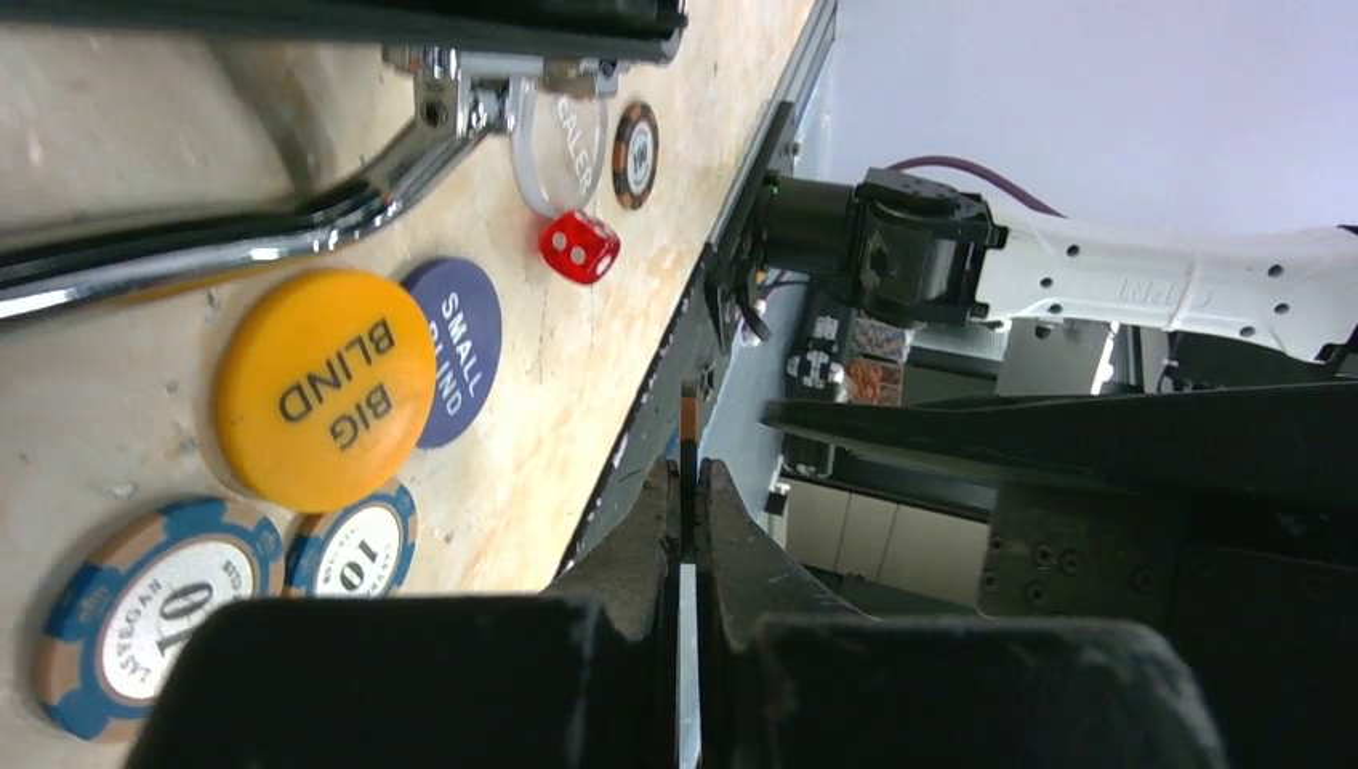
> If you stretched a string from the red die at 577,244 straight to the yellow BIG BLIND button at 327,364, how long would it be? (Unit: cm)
9.2 centimetres
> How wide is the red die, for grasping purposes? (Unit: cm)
2.2 centimetres
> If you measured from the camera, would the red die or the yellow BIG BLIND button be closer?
The yellow BIG BLIND button
